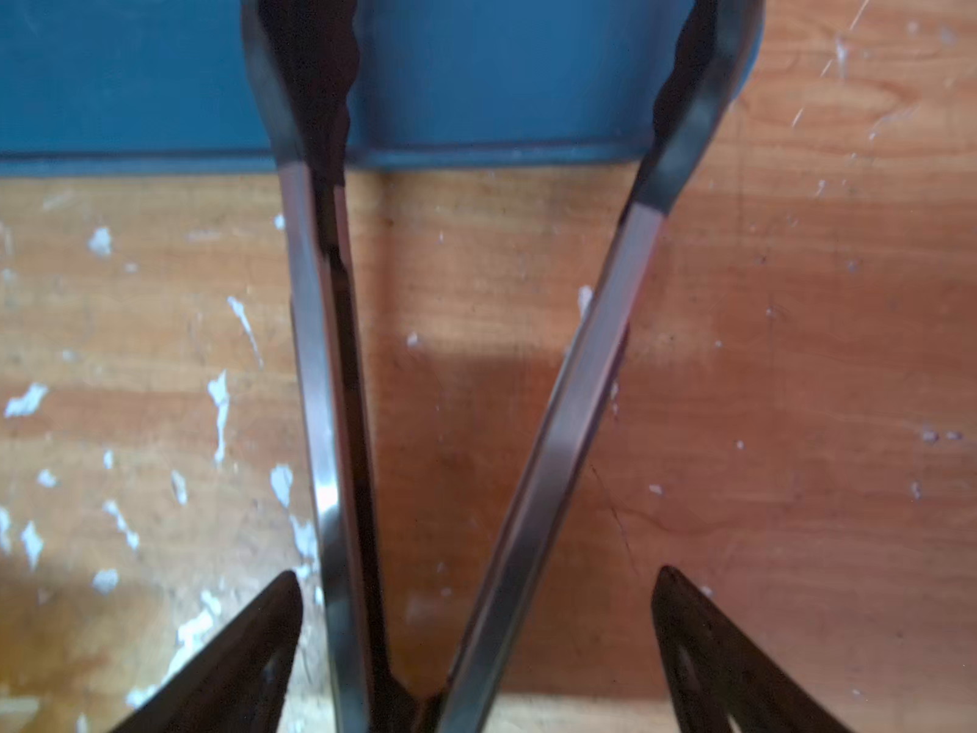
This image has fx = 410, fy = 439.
> Estimate the vertical offset, in the end effector's frame, from the end-effector axis to the blue tray near (50, 87).
9.9 cm up in the tool frame.
> In the direction the gripper is pointing, how far off is the blue tray near (50, 87)?
I'd say 6.7 cm.
> Is the blue tray near (50, 87) to the gripper's left or to its right?
Should be left.
